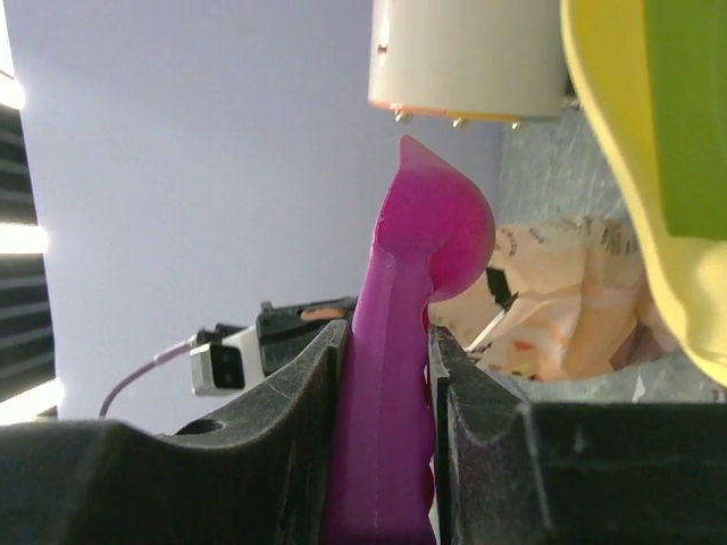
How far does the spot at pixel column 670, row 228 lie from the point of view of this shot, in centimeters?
25.2 cm.

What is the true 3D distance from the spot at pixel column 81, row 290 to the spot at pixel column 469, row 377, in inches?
41.7 in.

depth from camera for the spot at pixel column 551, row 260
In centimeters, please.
35.7 cm.

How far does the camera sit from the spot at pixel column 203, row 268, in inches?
38.2 in.

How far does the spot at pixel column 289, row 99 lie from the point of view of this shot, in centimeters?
91.6 cm.

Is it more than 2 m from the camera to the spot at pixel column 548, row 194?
Nope.

